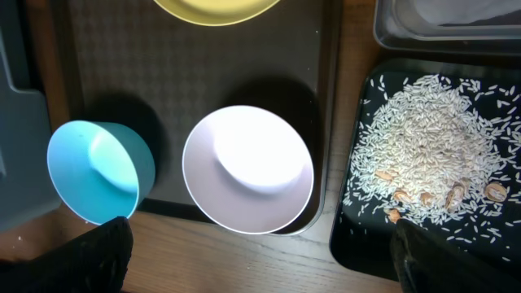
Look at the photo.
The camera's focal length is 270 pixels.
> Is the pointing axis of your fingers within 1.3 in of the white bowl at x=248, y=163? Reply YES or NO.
NO.
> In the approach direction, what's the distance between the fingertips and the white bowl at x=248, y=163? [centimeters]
Roughly 17 cm.
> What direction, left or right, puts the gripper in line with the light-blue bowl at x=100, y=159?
Left.
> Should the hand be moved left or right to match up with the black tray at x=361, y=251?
Right.
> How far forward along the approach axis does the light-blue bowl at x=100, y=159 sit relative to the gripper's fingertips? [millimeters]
Roughly 219 mm.
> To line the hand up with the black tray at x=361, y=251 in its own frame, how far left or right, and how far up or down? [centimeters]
Right by 10 cm, down by 13 cm.
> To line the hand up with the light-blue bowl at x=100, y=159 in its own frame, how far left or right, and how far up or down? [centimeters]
Left by 20 cm, down by 8 cm.
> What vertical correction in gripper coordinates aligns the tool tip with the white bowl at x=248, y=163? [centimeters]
Down by 6 cm.
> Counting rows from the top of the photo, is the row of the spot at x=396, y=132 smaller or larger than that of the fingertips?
Smaller.
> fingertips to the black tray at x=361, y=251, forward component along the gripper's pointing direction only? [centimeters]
Roughly 12 cm.
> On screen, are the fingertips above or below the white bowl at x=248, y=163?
Below.
